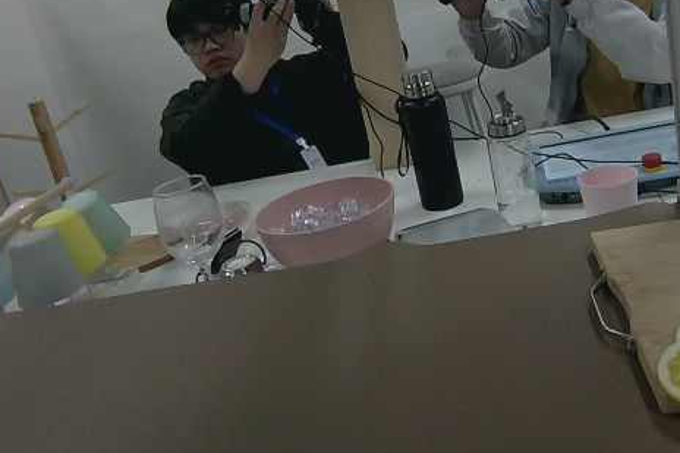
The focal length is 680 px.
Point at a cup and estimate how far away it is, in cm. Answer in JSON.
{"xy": [607, 186], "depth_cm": 84.8}
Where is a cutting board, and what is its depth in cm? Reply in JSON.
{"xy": [660, 264], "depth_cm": 57.2}
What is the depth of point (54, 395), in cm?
59.5
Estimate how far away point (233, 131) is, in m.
1.54
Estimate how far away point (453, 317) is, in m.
0.59
